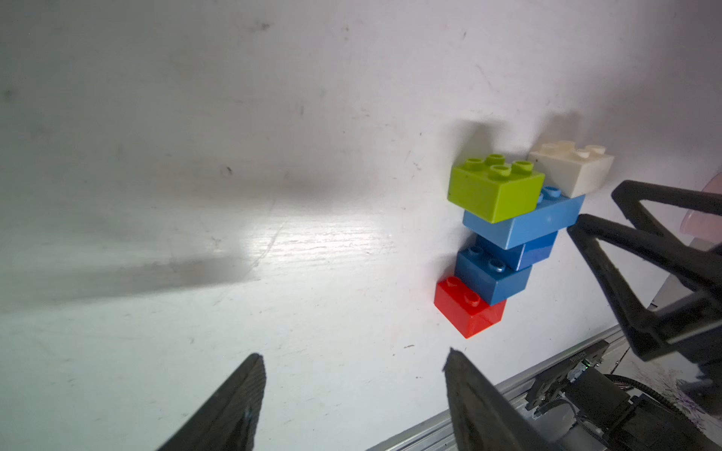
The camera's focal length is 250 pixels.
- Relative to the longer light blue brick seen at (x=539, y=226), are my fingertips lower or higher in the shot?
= lower
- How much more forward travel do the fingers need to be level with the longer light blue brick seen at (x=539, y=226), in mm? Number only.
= 62
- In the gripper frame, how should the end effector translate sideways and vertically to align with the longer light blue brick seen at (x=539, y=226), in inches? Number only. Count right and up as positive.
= (4.0, 0.9)
